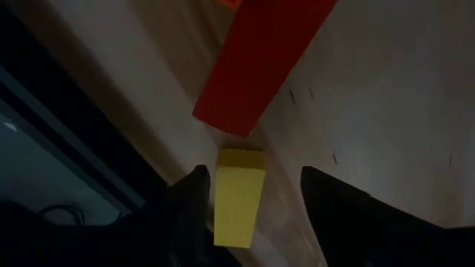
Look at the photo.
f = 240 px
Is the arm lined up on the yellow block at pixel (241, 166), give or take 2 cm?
yes
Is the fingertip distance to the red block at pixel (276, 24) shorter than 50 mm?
no
